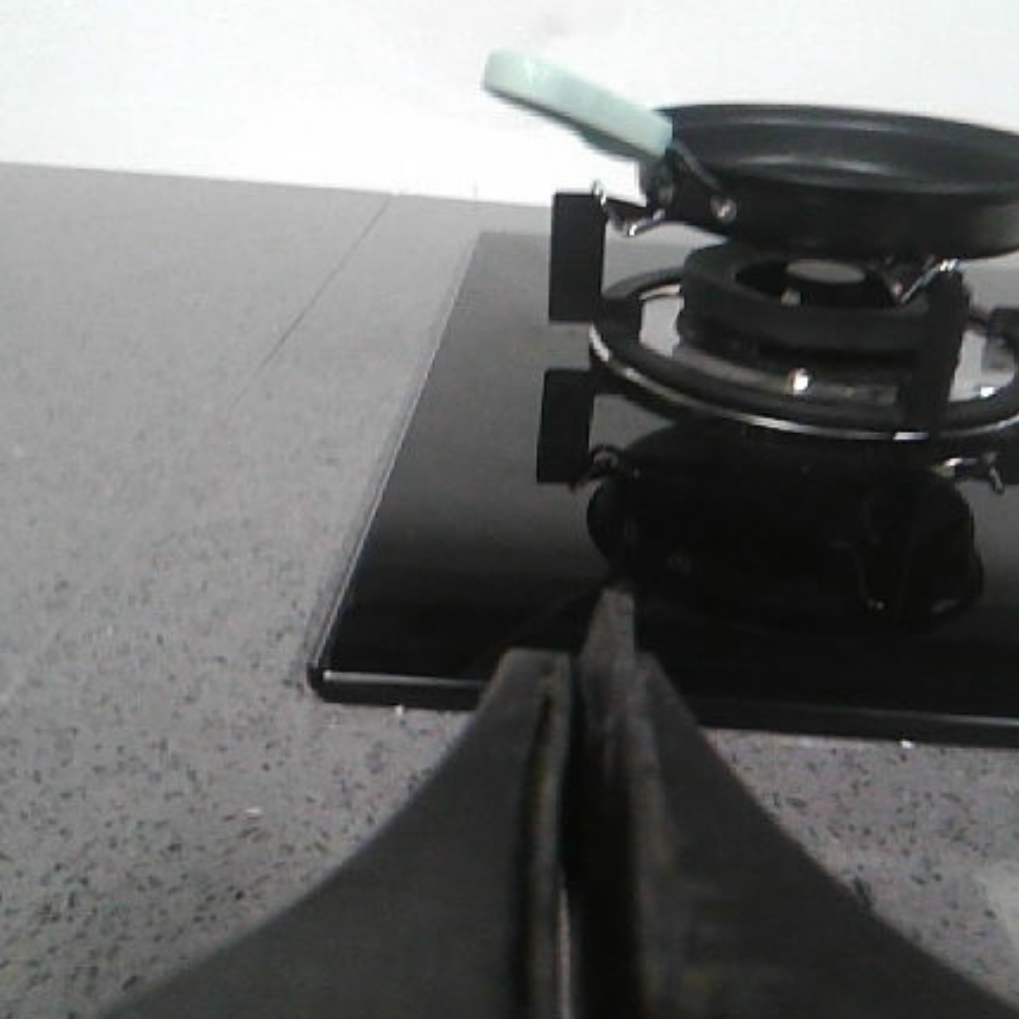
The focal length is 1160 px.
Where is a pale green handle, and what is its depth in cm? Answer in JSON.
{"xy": [571, 93], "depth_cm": 31.5}
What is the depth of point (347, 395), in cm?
39.9
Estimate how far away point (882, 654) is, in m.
0.27
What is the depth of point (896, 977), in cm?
6.5
